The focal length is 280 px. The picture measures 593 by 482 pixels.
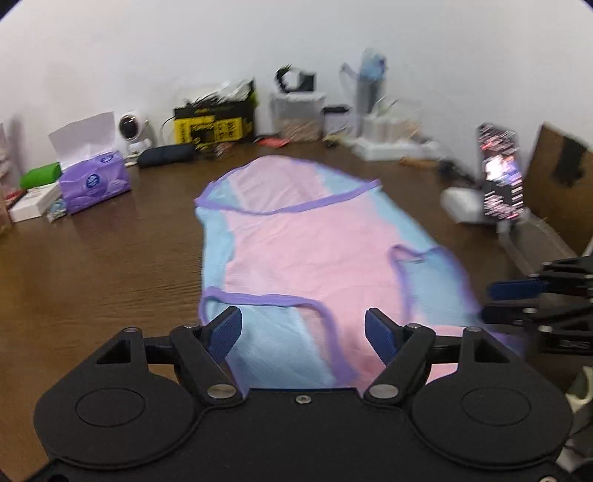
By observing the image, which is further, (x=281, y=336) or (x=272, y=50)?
(x=272, y=50)

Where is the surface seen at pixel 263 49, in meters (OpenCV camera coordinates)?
(-0.101, -0.493, 0.569)

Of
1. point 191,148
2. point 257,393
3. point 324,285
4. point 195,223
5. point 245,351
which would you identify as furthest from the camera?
point 191,148

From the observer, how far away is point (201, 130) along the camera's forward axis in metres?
0.584

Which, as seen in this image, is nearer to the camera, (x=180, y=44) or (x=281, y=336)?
(x=281, y=336)

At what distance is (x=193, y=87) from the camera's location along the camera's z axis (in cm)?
57.4

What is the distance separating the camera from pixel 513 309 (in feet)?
0.573

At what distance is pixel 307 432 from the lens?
4.8cm

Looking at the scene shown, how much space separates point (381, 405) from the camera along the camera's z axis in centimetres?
5.5

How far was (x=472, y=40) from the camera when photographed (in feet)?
2.029

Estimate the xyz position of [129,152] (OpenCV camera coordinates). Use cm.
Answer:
(-43.8, -23.2, 57.2)

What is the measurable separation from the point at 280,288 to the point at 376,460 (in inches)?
8.65

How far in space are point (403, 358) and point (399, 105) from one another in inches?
32.86

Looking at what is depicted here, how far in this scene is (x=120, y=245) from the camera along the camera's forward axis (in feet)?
1.015

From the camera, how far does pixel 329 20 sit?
0.552 m

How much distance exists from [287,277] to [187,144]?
0.461 metres

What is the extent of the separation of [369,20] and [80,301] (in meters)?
0.874

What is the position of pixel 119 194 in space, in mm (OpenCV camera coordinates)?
(-339, -92, 423)

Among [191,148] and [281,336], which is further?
[191,148]

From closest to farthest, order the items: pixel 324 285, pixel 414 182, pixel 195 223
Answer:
1. pixel 324 285
2. pixel 195 223
3. pixel 414 182

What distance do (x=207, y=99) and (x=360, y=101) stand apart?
0.419 meters

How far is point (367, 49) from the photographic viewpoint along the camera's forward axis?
61.7 centimetres

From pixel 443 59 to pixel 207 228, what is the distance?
2.869 ft
